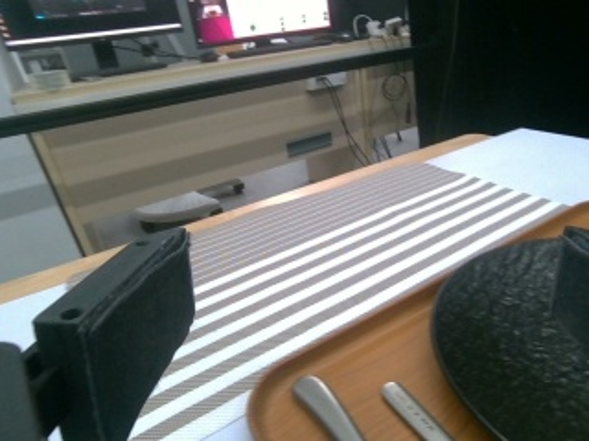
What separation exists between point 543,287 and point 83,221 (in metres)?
1.408

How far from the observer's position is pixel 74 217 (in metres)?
1.346

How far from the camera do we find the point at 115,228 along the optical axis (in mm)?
2059

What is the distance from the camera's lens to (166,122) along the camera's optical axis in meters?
1.387

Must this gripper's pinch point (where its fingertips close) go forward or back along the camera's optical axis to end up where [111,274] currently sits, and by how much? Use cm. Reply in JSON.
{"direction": "back", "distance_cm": 3.8}

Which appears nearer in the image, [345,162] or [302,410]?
[302,410]

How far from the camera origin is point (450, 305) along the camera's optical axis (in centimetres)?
24.3

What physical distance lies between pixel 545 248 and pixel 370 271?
0.134m

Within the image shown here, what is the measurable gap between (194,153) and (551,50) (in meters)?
1.261

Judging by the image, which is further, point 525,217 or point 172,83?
point 172,83

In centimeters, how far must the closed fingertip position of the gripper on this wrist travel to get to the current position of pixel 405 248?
25.8

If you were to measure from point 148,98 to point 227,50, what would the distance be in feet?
2.573

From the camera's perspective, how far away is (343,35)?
1720 millimetres

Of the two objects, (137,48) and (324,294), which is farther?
(137,48)

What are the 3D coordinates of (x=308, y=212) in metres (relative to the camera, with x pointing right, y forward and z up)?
(0.017, 0.461, 0.010)

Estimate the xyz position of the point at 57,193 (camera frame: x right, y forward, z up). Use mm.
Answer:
(-731, 1302, 83)

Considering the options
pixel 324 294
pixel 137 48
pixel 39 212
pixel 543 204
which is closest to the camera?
pixel 324 294

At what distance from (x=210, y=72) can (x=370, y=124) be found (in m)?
0.738

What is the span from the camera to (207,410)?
23.4 cm

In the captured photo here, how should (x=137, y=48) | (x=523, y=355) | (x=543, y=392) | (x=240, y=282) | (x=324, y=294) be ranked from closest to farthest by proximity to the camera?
(x=543, y=392)
(x=523, y=355)
(x=324, y=294)
(x=240, y=282)
(x=137, y=48)

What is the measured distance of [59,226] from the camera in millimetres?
1317

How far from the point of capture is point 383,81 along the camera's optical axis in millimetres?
1717

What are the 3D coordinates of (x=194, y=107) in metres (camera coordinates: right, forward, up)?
(-0.342, 1.409, 0.391)

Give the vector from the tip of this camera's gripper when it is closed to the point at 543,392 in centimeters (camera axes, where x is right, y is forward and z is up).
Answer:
(10.3, 7.3, -7.8)

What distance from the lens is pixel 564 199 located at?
395 mm

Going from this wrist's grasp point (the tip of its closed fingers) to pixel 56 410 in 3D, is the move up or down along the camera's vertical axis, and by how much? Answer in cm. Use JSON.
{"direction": "down", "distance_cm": 2.0}

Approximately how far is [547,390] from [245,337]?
0.612 ft
